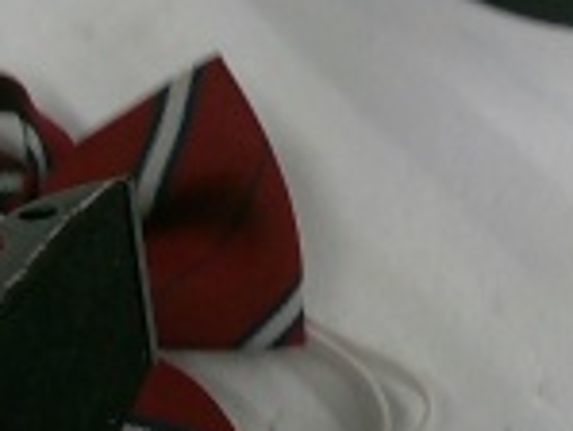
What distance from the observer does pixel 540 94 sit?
7.76 inches

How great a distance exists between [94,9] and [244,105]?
0.221 ft

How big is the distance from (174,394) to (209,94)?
0.058m

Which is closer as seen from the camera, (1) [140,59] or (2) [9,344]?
(2) [9,344]

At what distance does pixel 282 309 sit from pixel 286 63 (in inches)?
2.63

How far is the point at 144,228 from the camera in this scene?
0.545 feet

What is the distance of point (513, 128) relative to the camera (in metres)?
0.194

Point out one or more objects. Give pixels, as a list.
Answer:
- bow tie (213, 182)

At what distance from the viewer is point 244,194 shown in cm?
16.3

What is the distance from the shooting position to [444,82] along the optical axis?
19.9cm

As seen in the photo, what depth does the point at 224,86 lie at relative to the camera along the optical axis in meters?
0.162

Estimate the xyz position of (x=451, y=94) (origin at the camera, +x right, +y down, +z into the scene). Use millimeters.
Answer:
(40, -29, 198)

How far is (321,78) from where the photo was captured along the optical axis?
20.1cm

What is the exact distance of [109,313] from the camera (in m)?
0.091

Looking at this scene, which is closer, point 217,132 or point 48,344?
point 48,344

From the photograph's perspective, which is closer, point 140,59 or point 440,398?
point 440,398

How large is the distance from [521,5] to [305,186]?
70 millimetres

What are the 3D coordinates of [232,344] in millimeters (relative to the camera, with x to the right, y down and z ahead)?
(-9, 24, 165)
